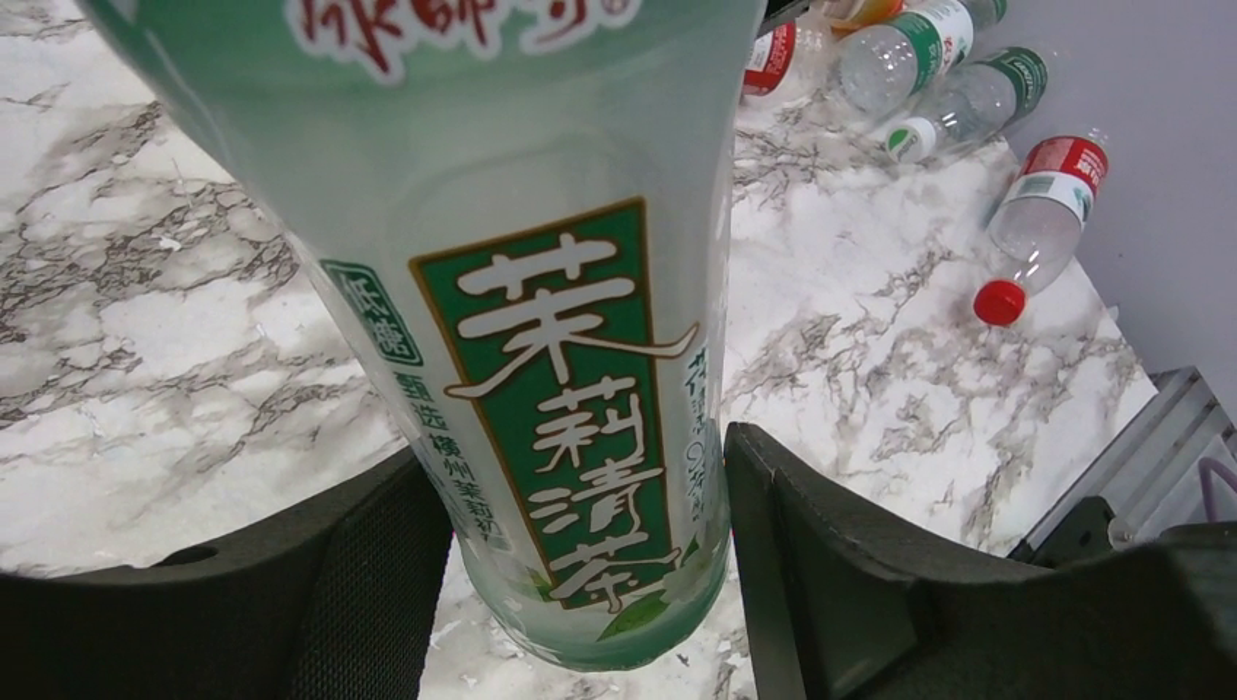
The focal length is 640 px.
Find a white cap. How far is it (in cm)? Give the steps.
Pixel: (912, 137)
Endpoints: (886, 140), (935, 140)
Size in pixels = 935 - 886 = 49 px
True size ≈ 3.5 cm
Distance from the camera = focal length × true size / size in pixels = 640 × 3.5 / 49 = 45.7 cm
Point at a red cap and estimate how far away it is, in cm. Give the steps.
Pixel: (1002, 298)
Endpoints: (989, 324), (1010, 282)
Size in pixels = √((1010 - 989)² + (324 - 282)²) = 47 px
True size ≈ 3.3 cm
Distance from the camera = focal length × true size / size in pixels = 640 × 3.3 / 47 = 44.9 cm
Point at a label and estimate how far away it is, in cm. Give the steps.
Pixel: (1020, 64)
Endpoints: (1006, 50), (1033, 110)
Size in pixels = √((1033 - 1006)² + (110 - 50)²) = 66 px
True size ≈ 5.4 cm
Distance from the camera = focal length × true size / size in pixels = 640 × 5.4 / 66 = 52.4 cm
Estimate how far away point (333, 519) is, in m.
0.087
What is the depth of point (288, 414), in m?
0.296
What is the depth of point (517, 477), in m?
0.085
